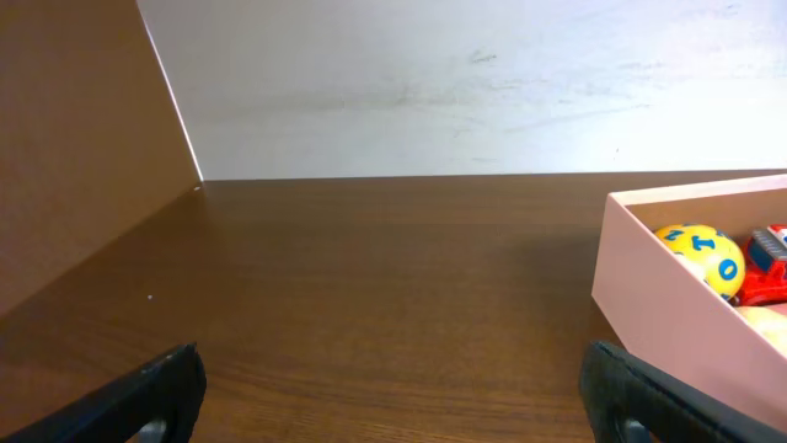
Distance from the fingertips to the yellow ball: 28.2 cm.
